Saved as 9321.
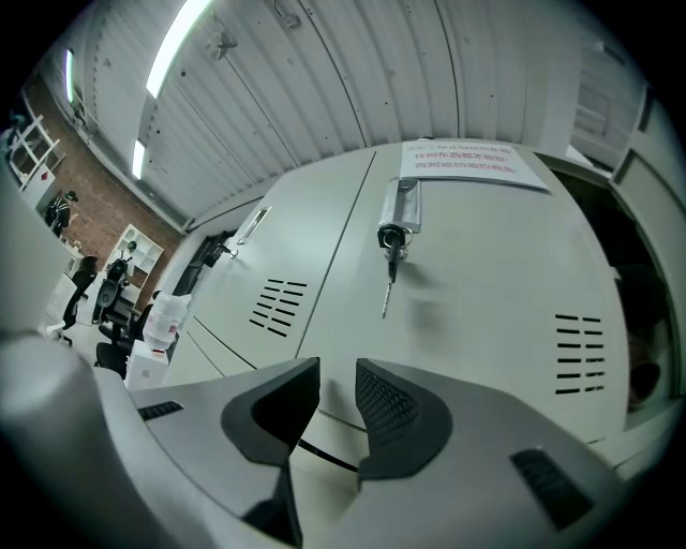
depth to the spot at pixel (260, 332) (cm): 16.3
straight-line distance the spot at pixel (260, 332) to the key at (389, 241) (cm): 15.9
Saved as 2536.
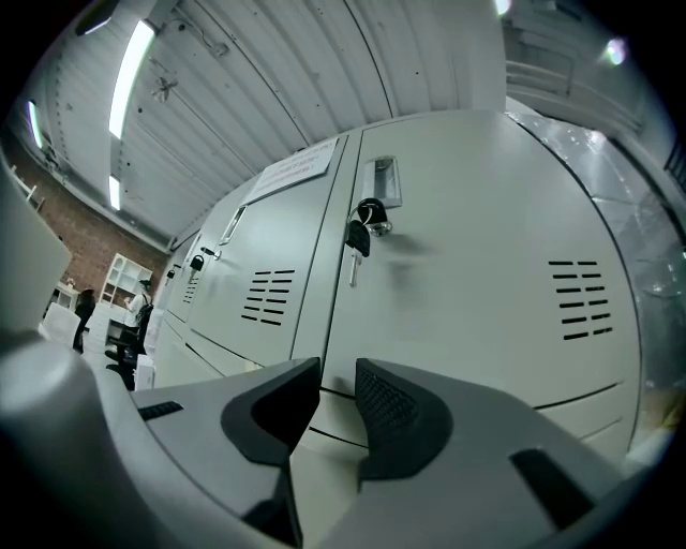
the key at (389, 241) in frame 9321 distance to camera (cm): 12.2
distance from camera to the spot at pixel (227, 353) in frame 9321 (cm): 16.6
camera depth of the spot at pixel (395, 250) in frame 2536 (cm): 12.5
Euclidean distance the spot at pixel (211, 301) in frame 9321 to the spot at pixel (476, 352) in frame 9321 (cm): 34.7
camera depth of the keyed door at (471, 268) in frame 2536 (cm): 9.5
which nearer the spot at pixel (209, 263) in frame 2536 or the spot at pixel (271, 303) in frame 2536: spot at pixel (271, 303) in frame 2536
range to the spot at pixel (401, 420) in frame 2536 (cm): 5.5
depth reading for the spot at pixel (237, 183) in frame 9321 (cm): 185.9
